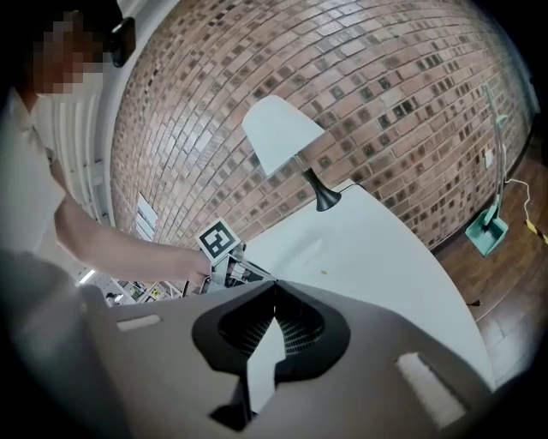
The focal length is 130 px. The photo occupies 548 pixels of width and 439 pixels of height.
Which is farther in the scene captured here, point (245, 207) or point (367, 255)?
point (245, 207)

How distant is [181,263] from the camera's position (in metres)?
0.205

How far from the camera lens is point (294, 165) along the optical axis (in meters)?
0.492

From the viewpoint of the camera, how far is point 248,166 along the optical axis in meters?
0.532

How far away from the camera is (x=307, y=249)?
1.025ft

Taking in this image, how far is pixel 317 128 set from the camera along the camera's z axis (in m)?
0.278

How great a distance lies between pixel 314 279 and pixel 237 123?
0.598 metres

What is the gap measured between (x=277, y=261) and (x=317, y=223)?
0.537ft

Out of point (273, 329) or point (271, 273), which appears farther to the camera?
point (271, 273)

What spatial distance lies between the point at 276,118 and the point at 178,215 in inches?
35.11

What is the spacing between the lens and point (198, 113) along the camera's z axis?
447 mm

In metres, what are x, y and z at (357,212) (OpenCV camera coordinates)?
(0.200, -0.015, 0.285)

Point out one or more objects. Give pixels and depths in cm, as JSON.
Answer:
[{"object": "white shade", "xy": [287, 141], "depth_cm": 28.5}]

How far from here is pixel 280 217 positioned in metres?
0.620

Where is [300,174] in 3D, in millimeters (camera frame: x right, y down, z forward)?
(102, -178, 503)

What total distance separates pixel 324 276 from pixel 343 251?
62 millimetres

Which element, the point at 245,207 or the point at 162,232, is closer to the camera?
the point at 245,207

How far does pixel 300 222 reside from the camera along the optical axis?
46.2 cm
